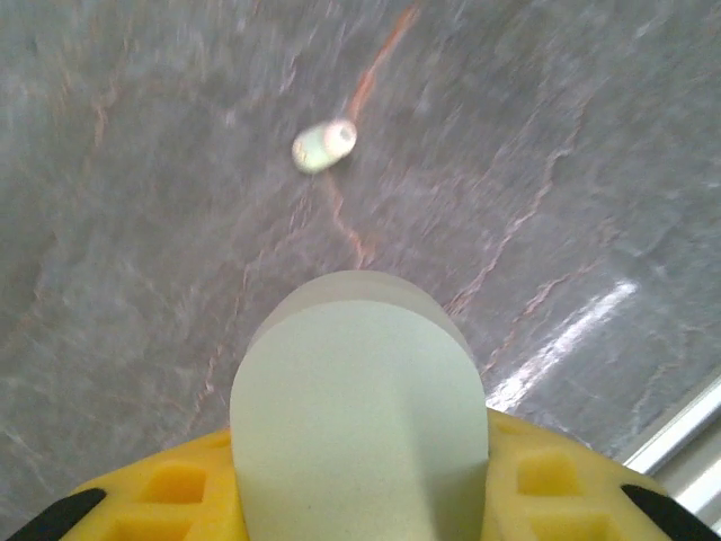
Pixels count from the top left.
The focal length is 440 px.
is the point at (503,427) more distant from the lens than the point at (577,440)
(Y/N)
N
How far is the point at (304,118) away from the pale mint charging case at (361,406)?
142 mm
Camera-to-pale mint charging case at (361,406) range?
67 mm
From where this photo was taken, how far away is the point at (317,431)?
67 mm
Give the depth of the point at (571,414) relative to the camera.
176 mm
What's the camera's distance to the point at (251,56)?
181 mm
